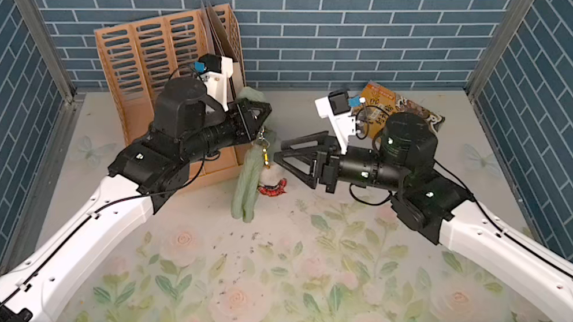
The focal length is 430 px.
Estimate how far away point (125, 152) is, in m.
0.566
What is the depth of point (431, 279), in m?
0.888
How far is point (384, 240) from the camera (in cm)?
94.2
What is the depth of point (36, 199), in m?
1.050
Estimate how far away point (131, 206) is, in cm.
49.8
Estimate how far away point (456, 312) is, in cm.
84.7
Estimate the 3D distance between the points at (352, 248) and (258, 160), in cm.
34.5
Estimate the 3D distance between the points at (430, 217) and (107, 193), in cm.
41.8
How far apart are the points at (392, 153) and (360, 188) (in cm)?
10.4
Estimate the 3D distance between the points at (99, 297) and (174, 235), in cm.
19.0
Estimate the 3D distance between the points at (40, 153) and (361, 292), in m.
0.878
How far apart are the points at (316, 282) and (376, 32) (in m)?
0.649
